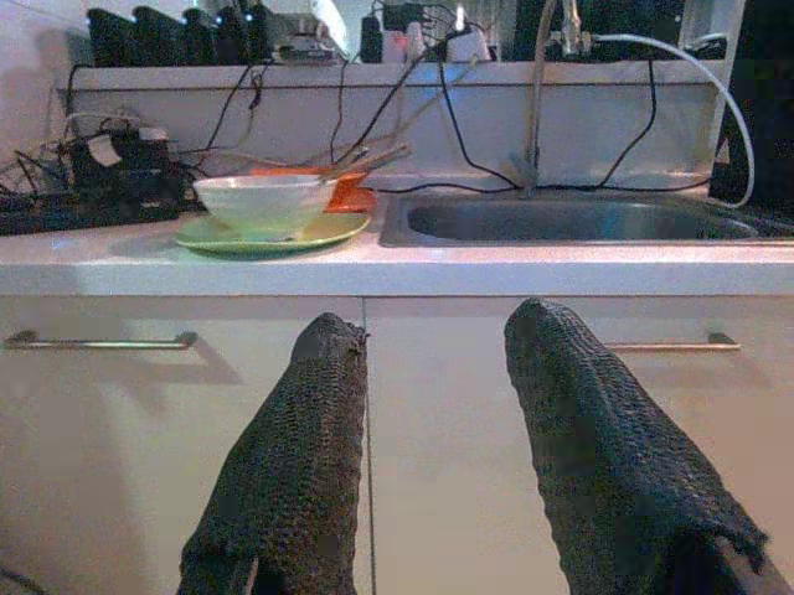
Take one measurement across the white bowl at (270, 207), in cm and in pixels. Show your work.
True size ≈ 12.2 cm
Edge pixels: (206, 207), (324, 207)
Size in the image = 324 - 206 = 118 px
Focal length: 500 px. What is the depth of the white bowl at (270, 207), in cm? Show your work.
Distance = focal length · true size / size in the image = 500 · 12.2 / 118 = 51.7 cm
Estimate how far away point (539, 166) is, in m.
0.948
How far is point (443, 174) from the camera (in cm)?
95.0
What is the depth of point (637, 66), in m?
0.858
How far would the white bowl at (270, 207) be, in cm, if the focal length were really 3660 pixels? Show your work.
Distance = focal length · true size / size in the image = 3660 · 12.2 / 118 = 378.4 cm
